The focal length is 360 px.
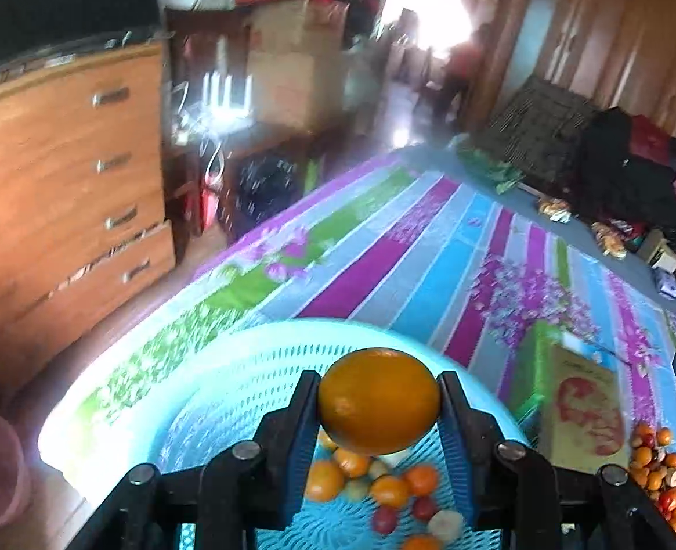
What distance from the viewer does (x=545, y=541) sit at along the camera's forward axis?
0.136 ft

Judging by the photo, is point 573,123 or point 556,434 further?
point 573,123

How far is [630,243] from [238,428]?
1.857 m

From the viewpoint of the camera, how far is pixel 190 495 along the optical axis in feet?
0.215

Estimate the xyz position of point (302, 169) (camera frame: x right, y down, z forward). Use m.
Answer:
(-0.159, -0.458, 1.512)

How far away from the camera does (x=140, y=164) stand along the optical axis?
0.895 metres

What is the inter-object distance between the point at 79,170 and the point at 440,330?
3.030ft

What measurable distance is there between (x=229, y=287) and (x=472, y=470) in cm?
48.9

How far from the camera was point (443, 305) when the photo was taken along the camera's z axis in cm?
58.7

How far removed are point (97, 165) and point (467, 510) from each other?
3.373 ft

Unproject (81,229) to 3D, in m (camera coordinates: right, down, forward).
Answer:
(-0.710, -0.137, 0.794)

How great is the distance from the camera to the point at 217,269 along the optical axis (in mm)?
534

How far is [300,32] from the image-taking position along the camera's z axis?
1.226 meters

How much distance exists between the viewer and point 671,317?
77.3 cm

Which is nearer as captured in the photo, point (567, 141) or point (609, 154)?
point (609, 154)

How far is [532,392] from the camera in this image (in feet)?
1.244

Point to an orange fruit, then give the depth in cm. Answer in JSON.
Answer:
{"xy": [379, 398], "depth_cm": 9.7}

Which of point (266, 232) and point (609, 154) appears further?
point (609, 154)
